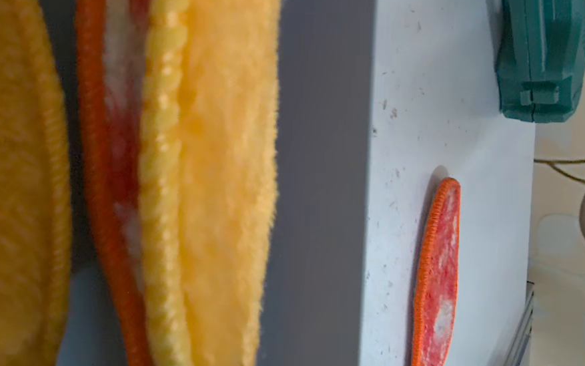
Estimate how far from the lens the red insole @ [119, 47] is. Around 92 millimeters
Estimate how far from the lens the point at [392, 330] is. Around 317 millimeters
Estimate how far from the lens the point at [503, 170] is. Around 519 millimeters
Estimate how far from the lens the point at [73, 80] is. Around 99 millimeters
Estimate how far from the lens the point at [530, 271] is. Around 790 millimeters
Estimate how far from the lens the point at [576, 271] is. Around 756 millimeters
